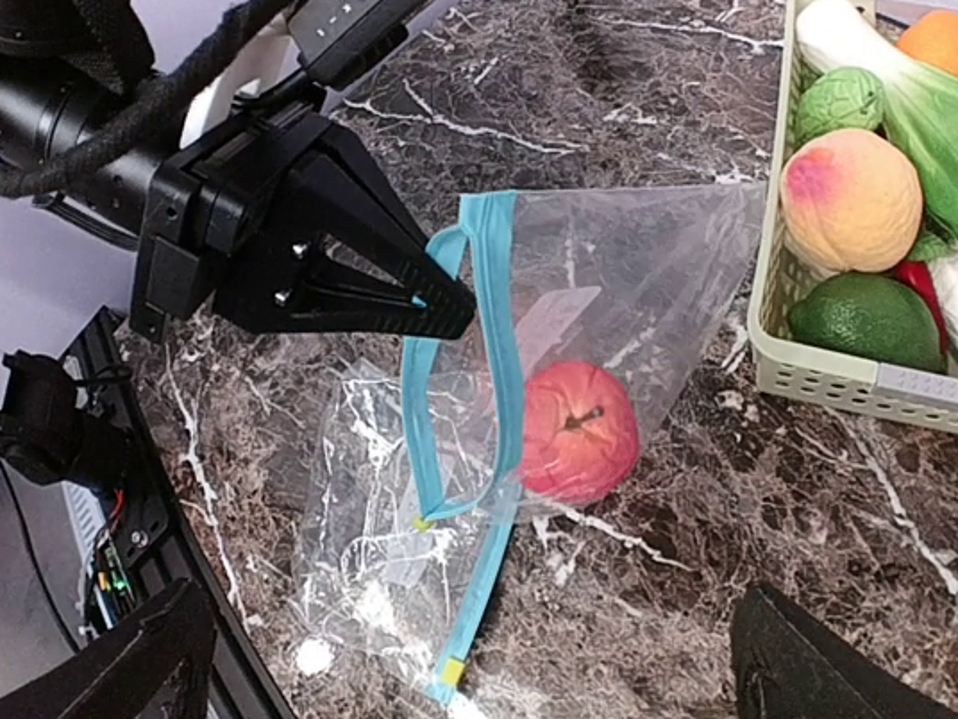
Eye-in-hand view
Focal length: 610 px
1. Measure how far the red apple is from the gripper's fingertips.
A: 17 centimeters
B: 31 centimeters
A
2. Along the direction of approach, how far does the green fruit @ x=871, y=317 lie ahead of the tips?
A: 31 centimeters
B: 58 centimeters
C: 110 centimeters
D: 17 centimeters
D
3. How much more must the gripper move forward for its fingers to be level with the bag @ x=394, y=589?
A: 79 centimeters
B: 18 centimeters
C: 166 centimeters
D: 37 centimeters
B
4. How far is the green fruit @ x=871, y=317 displaced sideways from the gripper fingers?
A: 19 centimeters right
B: 19 centimeters left
A
5. How far laterally do the gripper fingers have to travel to be aligned with the bag @ x=394, y=589?
A: 5 centimeters left
B: 5 centimeters right
A
